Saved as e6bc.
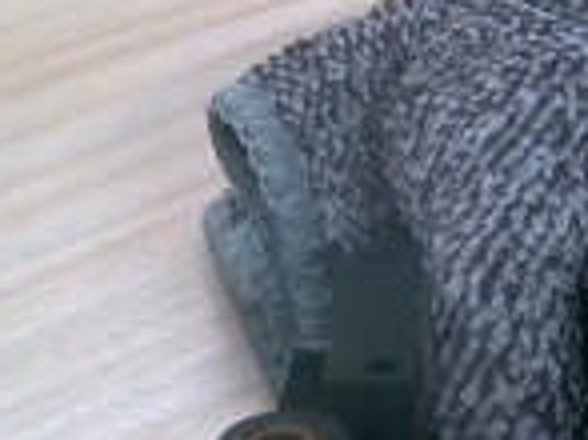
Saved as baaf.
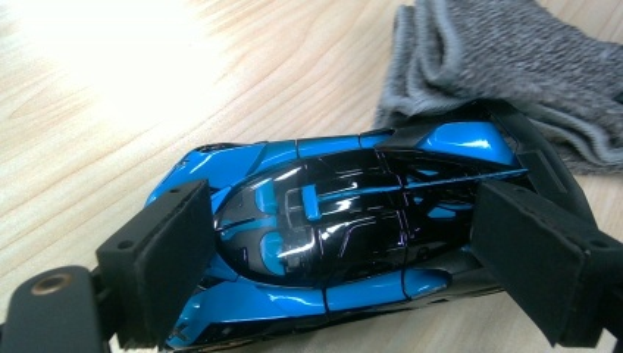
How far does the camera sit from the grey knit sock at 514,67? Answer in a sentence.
The distance between the lens and the grey knit sock at 514,67 is 11.9cm.
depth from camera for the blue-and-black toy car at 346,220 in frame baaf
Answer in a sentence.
The z-distance from the camera to the blue-and-black toy car at 346,220 in frame baaf is 9.3cm.
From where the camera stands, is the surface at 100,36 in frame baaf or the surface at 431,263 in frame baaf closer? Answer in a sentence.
Comparing the surface at 100,36 in frame baaf and the surface at 431,263 in frame baaf, the smaller distance from the camera belongs to the surface at 431,263 in frame baaf.
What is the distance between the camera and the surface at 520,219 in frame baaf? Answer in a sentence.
The depth at the surface at 520,219 in frame baaf is 7.2cm.
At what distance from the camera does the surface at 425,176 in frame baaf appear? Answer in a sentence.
The surface at 425,176 in frame baaf appears at a camera distance of 10.5cm.
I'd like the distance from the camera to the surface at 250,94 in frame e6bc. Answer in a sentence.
The surface at 250,94 in frame e6bc lies at roughly 9.2cm from the camera.
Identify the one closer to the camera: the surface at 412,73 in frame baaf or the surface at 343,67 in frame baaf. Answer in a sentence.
Depth-wise, of the surface at 412,73 in frame baaf and the surface at 343,67 in frame baaf, the nearer is the surface at 412,73 in frame baaf.
